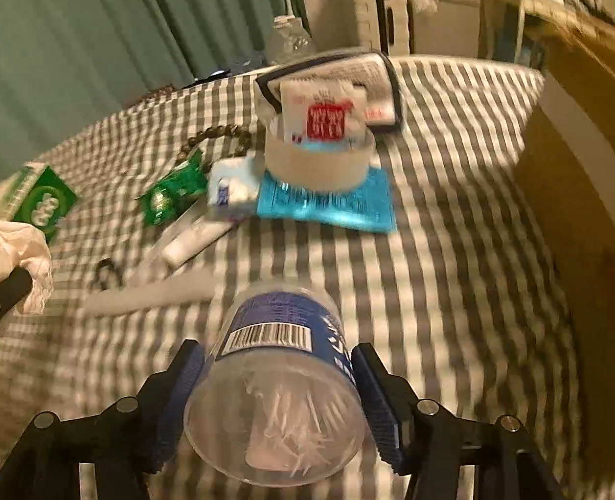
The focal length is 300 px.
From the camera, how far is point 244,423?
0.258 ft

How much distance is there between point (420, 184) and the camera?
9.16 inches

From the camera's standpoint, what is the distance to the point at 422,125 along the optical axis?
259 mm

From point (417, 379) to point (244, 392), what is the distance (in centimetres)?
12.3

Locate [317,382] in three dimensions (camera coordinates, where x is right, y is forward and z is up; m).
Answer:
(0.003, 0.079, -0.037)

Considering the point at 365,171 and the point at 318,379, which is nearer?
the point at 318,379

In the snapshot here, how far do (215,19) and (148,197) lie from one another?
1843 millimetres

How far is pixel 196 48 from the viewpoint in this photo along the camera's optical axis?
1540 millimetres

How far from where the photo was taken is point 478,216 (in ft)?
0.695

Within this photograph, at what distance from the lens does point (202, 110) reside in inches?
12.90

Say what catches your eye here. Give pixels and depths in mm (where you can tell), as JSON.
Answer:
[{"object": "blue packet", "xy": [328, 207], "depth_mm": 215}, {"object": "clear toothpick jar", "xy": [279, 380]}]

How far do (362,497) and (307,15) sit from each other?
197.8 centimetres

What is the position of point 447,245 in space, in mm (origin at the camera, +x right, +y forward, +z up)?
(102, 203, 4)

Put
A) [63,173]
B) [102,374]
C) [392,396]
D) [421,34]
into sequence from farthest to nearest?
[421,34], [63,173], [102,374], [392,396]

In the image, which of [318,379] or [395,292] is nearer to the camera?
[318,379]

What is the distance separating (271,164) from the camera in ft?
0.695

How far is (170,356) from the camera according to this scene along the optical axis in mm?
192

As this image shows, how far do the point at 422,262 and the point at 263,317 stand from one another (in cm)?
13.8
